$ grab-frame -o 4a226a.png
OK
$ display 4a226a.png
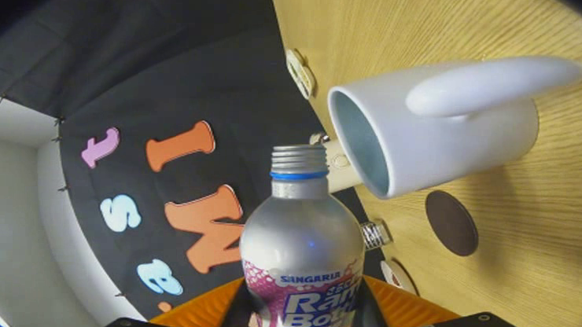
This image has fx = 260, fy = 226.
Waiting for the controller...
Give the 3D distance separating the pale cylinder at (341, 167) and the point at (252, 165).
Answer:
48.5 centimeters
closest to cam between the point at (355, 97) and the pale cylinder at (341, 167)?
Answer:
the point at (355, 97)
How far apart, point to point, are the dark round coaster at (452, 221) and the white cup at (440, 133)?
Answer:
15.6 centimeters
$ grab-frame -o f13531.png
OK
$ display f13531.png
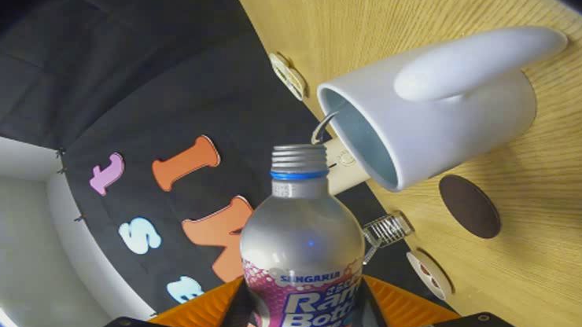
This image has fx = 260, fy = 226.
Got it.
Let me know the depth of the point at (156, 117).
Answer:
82.7 centimeters
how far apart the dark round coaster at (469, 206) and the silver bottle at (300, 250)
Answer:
16.5 centimeters
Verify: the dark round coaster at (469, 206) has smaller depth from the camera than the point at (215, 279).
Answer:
yes
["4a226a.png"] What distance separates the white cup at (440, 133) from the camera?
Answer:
7.7 centimeters
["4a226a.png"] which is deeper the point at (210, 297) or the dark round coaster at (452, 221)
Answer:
the dark round coaster at (452, 221)
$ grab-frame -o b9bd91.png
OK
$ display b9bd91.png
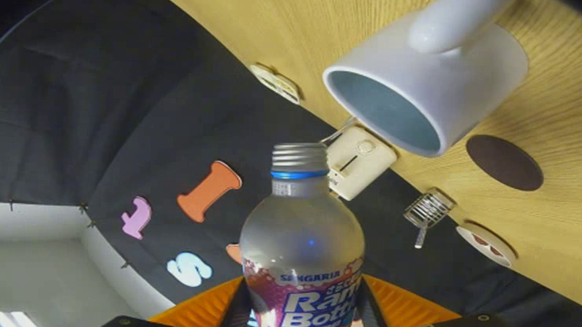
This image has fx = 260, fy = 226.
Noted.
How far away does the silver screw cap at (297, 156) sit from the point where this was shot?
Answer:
11.0 centimeters
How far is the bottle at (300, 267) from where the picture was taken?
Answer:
9.6 centimeters
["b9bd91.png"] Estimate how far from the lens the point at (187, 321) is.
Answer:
8.2 centimeters
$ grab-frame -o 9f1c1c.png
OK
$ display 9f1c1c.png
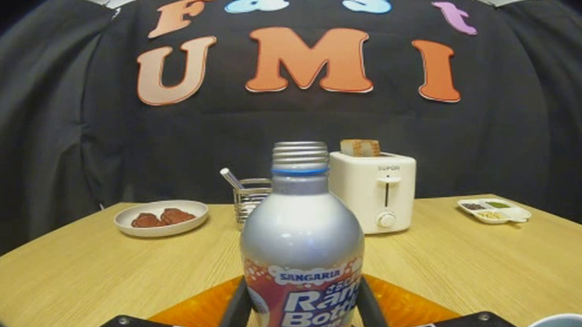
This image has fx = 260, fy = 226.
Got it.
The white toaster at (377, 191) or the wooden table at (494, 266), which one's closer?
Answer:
the wooden table
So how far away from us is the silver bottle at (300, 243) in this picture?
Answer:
9.9 centimeters
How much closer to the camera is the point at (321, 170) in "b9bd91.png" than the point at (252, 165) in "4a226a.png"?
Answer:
70.3 centimeters
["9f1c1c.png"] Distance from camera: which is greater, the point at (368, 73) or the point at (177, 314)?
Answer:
the point at (368, 73)
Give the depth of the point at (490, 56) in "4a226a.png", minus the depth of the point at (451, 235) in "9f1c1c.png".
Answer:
-25.9 centimeters
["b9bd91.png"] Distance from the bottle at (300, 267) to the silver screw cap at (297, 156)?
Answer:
5.3 centimeters
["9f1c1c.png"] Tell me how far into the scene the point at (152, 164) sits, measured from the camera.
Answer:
79.9 centimeters
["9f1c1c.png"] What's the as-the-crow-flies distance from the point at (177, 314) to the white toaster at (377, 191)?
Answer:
34.2 centimeters
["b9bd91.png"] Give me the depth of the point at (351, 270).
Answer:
10.4 centimeters
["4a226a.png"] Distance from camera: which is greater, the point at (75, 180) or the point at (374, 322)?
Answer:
the point at (75, 180)
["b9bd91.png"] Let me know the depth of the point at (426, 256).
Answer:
75.7 centimeters
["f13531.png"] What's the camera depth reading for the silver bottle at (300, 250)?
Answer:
9.7 centimeters
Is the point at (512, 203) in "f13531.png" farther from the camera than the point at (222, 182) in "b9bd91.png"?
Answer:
no
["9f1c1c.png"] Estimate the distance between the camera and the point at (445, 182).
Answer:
72.1 centimeters
